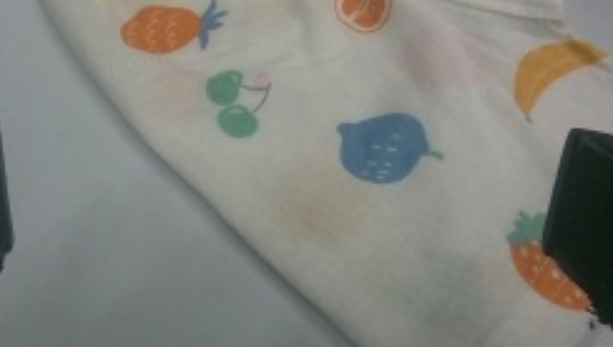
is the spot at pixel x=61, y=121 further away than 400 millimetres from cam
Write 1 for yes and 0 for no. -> 0
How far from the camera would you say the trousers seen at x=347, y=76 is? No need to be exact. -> 202 millimetres
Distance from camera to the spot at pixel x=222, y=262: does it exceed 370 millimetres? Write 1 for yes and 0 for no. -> 0
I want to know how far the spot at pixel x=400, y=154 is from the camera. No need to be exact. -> 185 millimetres
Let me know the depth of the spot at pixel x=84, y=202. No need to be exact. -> 163 millimetres
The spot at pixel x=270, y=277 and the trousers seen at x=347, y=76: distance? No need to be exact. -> 83 millimetres
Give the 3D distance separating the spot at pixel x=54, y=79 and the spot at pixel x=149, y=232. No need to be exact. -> 75 millimetres
